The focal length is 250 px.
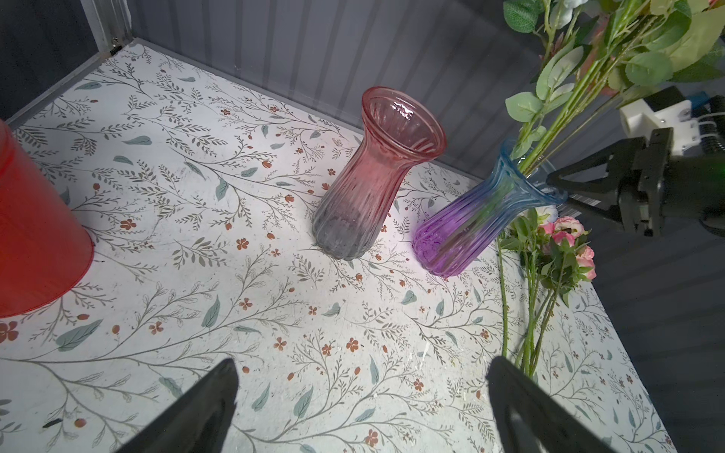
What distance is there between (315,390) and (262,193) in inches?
10.77

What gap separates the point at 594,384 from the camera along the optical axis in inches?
18.75

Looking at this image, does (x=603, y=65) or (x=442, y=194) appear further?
(x=442, y=194)

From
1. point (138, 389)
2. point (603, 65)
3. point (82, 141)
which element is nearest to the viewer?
point (138, 389)

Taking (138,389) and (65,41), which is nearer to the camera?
(138,389)

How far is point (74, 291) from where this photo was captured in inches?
10.13

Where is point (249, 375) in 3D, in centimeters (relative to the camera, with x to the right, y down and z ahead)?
(-12.5, 15.2, 27.9)

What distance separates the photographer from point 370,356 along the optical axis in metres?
0.34

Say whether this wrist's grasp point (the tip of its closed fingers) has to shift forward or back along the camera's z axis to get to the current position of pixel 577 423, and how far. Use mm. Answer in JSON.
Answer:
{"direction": "back", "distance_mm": 30}

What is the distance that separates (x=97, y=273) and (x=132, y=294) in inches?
1.62

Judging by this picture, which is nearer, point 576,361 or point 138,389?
point 138,389

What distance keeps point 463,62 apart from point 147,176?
1.908ft

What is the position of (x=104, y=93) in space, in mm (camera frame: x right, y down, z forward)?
(-391, -189, 385)

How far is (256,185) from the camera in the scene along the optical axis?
409 millimetres

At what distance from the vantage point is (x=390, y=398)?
1.062ft

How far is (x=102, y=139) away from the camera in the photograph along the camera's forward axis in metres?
0.35

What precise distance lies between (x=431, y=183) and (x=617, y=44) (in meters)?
0.37

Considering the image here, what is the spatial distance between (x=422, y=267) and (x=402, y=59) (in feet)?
1.28

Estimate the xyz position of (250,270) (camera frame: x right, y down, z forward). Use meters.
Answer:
(-0.149, 0.054, 0.337)

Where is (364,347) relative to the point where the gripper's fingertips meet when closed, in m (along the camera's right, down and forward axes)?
(0.003, 0.102, 0.250)

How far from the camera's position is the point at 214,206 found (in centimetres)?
36.2

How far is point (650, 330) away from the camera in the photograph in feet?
1.93

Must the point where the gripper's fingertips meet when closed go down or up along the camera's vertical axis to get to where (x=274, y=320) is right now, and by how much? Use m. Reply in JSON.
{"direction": "down", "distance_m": 0.058}

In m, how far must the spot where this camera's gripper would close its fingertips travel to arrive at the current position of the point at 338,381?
0.25

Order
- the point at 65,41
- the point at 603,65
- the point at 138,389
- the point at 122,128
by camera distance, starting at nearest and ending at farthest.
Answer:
the point at 138,389, the point at 603,65, the point at 122,128, the point at 65,41

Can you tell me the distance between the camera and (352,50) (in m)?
0.51

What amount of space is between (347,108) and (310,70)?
0.11 meters
